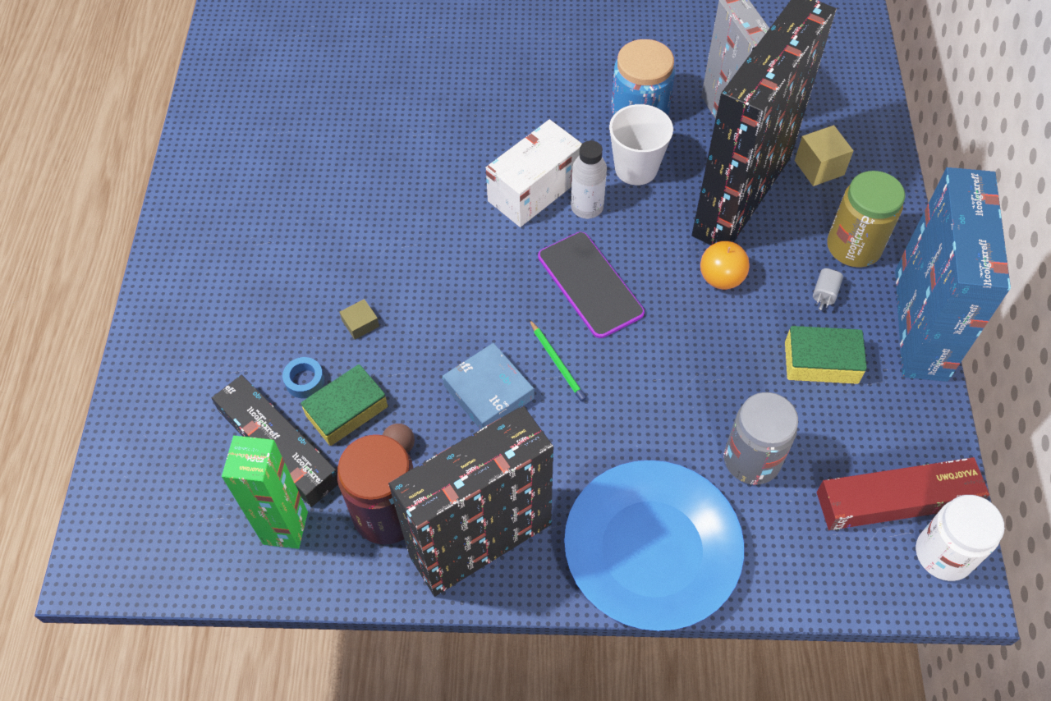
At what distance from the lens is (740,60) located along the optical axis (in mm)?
1448

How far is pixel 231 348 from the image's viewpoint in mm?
1388

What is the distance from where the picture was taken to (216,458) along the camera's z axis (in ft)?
4.293

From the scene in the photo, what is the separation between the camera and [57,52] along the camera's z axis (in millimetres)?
2750

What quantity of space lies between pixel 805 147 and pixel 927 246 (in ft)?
0.882

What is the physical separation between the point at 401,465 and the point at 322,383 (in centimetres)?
24.7

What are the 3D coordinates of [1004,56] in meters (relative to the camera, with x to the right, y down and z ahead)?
(0.724, -0.445, 1.627)

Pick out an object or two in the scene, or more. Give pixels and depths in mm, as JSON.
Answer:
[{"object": "charger", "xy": [828, 287], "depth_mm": 1396}]

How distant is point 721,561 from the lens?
1223 millimetres

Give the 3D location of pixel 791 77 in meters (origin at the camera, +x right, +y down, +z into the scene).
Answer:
(0.315, -0.323, 1.274)

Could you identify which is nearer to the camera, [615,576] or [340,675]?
[615,576]

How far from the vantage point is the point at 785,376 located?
1.361m

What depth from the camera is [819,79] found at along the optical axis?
1623 millimetres

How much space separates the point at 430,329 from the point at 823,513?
540 millimetres

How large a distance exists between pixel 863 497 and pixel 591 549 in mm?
318

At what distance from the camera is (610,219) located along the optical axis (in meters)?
1.490

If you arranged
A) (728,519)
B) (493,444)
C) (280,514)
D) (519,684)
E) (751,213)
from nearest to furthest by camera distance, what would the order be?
(493,444), (280,514), (728,519), (751,213), (519,684)

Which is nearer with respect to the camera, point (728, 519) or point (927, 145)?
point (728, 519)
